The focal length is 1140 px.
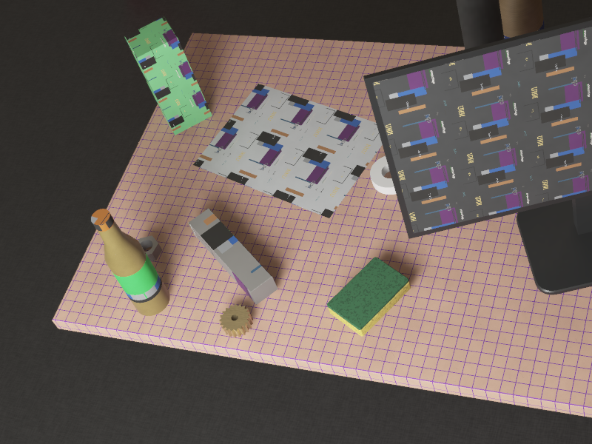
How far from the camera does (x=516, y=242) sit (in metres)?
1.774

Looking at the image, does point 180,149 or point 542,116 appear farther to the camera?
point 180,149

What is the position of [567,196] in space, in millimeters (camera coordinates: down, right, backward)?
(-37, 392, -1651)

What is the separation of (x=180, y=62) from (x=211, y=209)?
0.857ft

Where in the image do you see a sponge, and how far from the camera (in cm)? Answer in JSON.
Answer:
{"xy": [368, 296], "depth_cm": 174.9}

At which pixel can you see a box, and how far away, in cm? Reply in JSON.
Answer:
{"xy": [233, 256], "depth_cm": 184.5}

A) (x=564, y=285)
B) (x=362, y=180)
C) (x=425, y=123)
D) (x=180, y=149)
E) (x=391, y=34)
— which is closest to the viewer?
(x=425, y=123)

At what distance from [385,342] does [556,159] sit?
1.238ft

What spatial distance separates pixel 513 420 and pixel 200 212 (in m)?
0.779

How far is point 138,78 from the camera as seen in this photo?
10.272 feet

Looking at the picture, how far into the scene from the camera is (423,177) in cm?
158.1

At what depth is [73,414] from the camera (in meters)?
2.522

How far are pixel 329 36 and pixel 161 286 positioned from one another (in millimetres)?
1380

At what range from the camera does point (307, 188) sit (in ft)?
6.371

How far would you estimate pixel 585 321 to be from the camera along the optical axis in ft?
5.454

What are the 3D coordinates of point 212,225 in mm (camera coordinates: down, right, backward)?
(6, -139, -1895)

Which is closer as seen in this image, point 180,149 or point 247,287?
point 247,287

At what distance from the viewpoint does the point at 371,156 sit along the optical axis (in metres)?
1.950

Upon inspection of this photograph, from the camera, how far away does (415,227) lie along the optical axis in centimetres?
166.6
